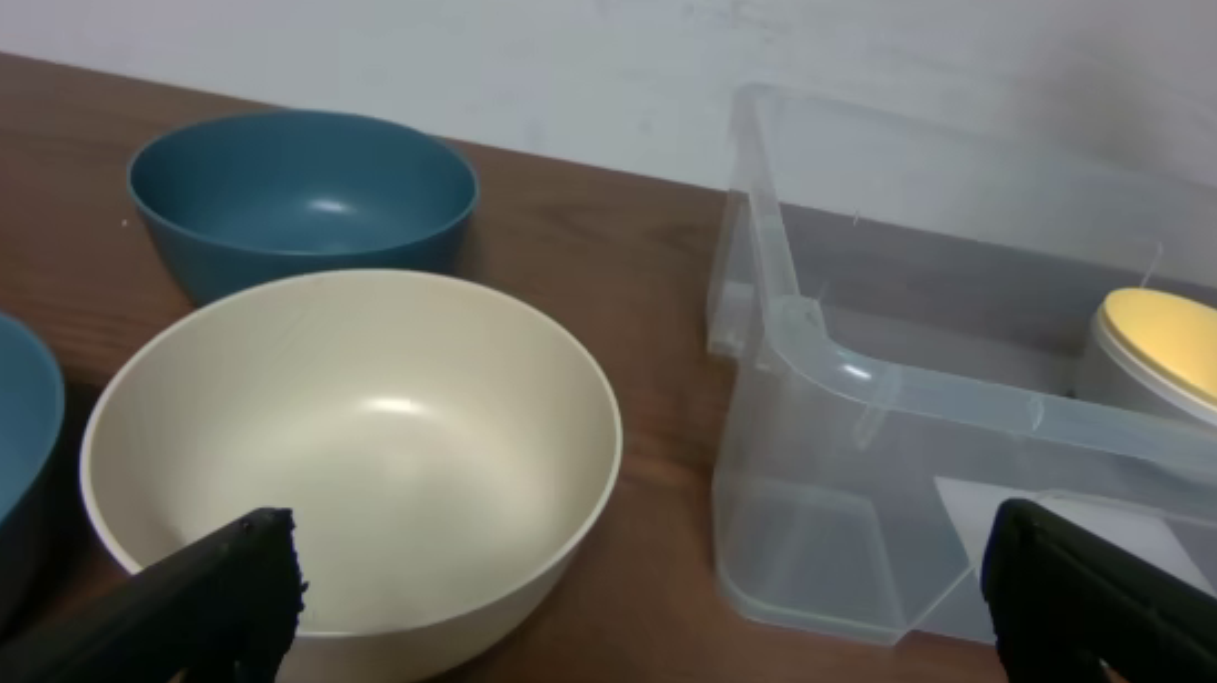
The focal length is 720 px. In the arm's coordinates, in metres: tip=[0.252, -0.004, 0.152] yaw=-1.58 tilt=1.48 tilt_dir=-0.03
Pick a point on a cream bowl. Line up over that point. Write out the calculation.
Cream bowl: pixel (360, 451)
Spot straight below the gripper: below the picture
Gap right in the picture ≈ -0.078 m
Gap up in the picture ≈ 0.157 m
Picture right, in the arm's axes = (cos(yaw), sin(yaw)) = (cos(-1.58), sin(-1.58)) = (-0.009, -1.000)
Picture up, in the arm's axes = (-sin(yaw), cos(yaw)) = (1.000, -0.009)
Move = gap right * picture right + gap up * picture up = -0.078 * (-0.009, -1.000) + 0.157 * (1.000, -0.009) = (0.158, 0.077) m
Target = tip + move = (0.252, -0.004) + (0.158, 0.077) = (0.410, 0.073) m
Distance to move = sqrt(0.158^2 + 0.077^2) = 0.176 m
Lined up already (within 0.02 m)? 0.176 >= 0.02, so no
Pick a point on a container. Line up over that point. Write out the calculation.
Container: pixel (845, 362)
Spot straight below the gripper: below the picture
Gap right in the picture ≈ 0.068 m
Gap up in the picture ≈ 0.093 m
Picture right, in the arm's axes = (cos(yaw), sin(yaw)) = (cos(-1.58), sin(-1.58)) = (-0.009, -1.000)
Picture up, in the arm's axes = (-sin(yaw), cos(yaw)) = (1.000, -0.009)
Move = gap right * picture right + gap up * picture up = 0.068 * (-0.009, -1.000) + 0.093 * (1.000, -0.009) = (0.092, -0.069) m
Target = tip + move = (0.252, -0.004) + (0.092, -0.069) = (0.344, -0.073) m
Distance to move = sqrt(0.092^2 + (-0.069)^2) = 0.115 m
Lined up already (within 0.02 m)? 0.115 >= 0.02, so no
